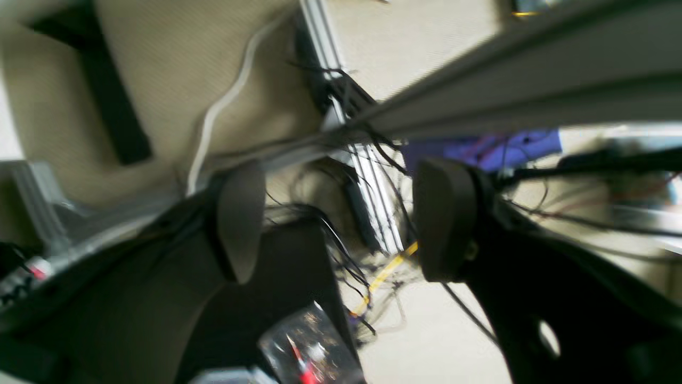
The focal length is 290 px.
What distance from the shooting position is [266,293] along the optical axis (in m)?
0.386

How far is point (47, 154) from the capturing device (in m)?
0.403

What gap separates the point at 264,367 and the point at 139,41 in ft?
1.550

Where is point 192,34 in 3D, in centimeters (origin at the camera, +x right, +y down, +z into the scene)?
(-20.9, -21.6, 38.8)

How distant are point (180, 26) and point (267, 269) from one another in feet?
1.135

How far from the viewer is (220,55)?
1.296 ft

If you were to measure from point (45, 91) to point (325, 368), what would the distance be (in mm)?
538

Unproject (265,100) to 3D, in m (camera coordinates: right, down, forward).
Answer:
(-0.114, -0.133, 0.408)

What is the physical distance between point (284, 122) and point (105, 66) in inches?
9.75

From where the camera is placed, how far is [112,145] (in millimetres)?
403

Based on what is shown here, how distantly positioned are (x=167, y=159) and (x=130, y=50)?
0.496 feet

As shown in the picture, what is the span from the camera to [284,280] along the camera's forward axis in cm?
38.5

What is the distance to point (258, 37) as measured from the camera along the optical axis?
39.3 centimetres

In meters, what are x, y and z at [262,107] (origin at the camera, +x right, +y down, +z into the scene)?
(-0.119, -0.124, 0.410)

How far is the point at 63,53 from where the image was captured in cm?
38.0

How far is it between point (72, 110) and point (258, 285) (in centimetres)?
35.3

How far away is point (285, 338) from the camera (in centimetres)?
38.4

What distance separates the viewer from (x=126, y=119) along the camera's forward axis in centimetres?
39.7
